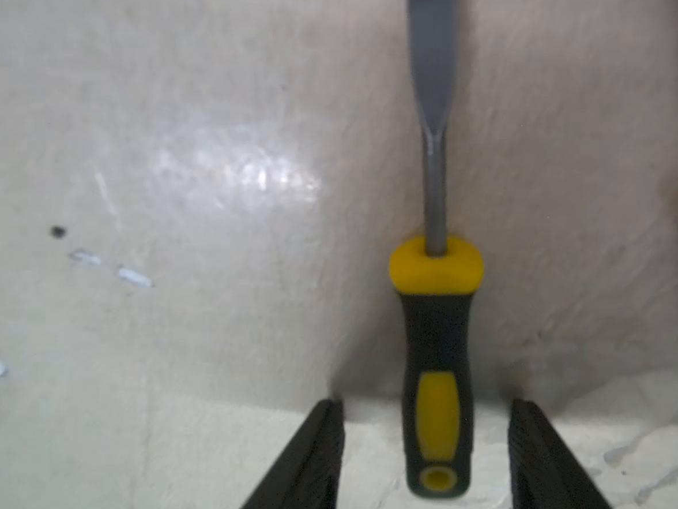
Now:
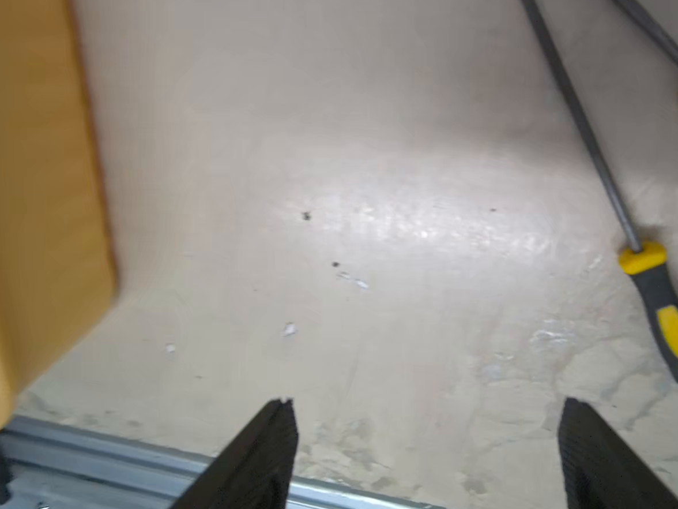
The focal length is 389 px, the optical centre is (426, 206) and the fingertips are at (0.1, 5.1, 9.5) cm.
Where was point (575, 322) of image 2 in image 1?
[581, 346]
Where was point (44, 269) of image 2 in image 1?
out of view
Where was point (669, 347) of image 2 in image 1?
out of view
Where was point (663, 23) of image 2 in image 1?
out of view
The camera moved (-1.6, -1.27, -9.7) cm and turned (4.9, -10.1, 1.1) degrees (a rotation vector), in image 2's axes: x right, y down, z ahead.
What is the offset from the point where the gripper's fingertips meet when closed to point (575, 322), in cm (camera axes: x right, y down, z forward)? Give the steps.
Same point in image 1: (581, 346)
Lens distortion: small
With the camera's turn undone = (581, 346) rotated by (-4.9, 10.1, -1.1) degrees = (679, 397)
Disparity in x = 679 - 575 = 104 px
Pixels from centre = 679 - 426 = 253 px
Depth = (focal length * move right - pixels from centre * move ahead) / disparity = (389 * (-1.6) - 253 * (-9.7)) / 104 = (-622.4 - (-2454.1)) / 104 = 1831.7 / 104 = 17.6 cm
Right of the camera ≈ 6.7 cm
Down from the camera ≈ 4.9 cm
Offset = (right, down, depth) - fingertips = (6.7, 4.9, 17.6) - (0.1, 5.1, 9.5) = (6.6, -0.2, 8.1) cm
Between the fingers? no
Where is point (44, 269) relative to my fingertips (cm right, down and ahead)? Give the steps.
Same point in image 1: out of view, so can't triangulate
Depth by eye ≈ 16.3 cm
Right of the camera ≈ -16.1 cm
Down from the camera ≈ 2.5 cm
Offset = (right, down, depth) - fingertips = (-16.1, 2.5, 16.3) - (0.1, 5.1, 9.5) = (-16.2, -2.6, 6.8) cm
Between the fingers? no
